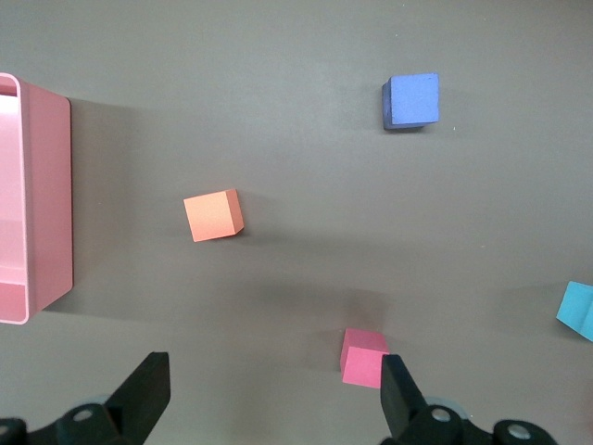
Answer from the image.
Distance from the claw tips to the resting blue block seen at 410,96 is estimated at 39.2 centimeters.
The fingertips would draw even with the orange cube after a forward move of 32.5 centimeters.
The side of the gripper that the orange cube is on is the left.
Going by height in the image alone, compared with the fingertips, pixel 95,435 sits lower.
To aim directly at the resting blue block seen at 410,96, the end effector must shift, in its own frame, up.
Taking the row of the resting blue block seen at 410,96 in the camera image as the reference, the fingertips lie below it.
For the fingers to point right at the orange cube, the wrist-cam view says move up.
